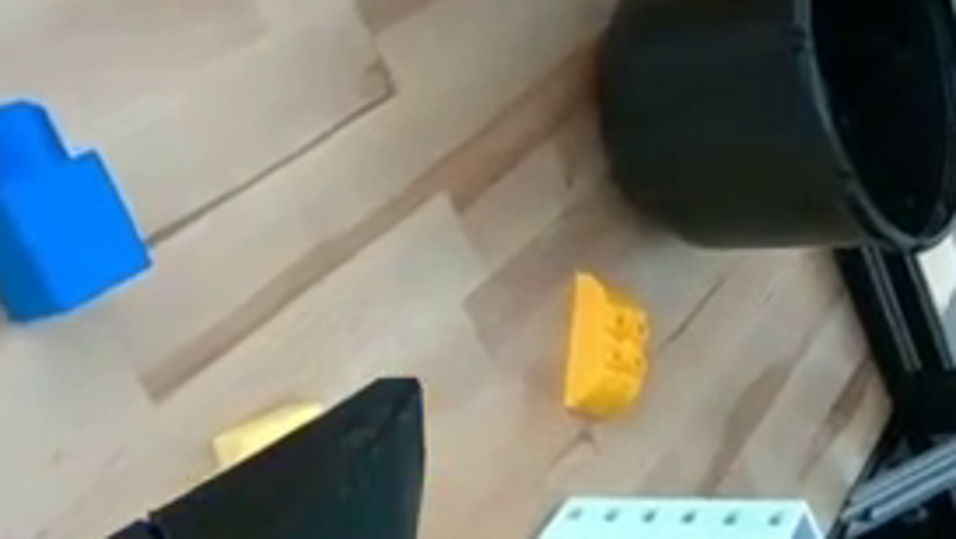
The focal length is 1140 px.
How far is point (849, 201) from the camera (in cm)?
47.7
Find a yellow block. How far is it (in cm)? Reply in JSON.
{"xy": [597, 341], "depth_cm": 51.7}
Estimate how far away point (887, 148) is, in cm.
59.8
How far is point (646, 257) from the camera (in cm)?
57.7
